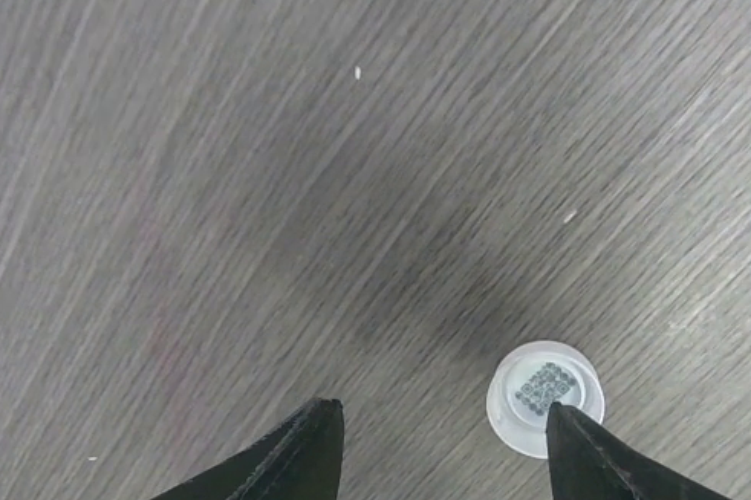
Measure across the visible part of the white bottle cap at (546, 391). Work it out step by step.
True size ≈ 3.1 cm
Edges: (494, 427), (590, 363)
Size in the image = √((590 - 494)² + (427 - 363)²) = 115 px
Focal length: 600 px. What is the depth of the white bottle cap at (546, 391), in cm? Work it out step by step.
Depth = focal length × true size / size in the image = 600 × 3.1 / 115 = 16.2 cm
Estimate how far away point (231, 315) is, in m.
0.176
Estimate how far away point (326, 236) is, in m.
0.164
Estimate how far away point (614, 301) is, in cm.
15.7
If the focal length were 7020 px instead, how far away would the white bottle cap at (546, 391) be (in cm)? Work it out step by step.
Depth = focal length × true size / size in the image = 7020 × 3.1 / 115 = 189.2 cm
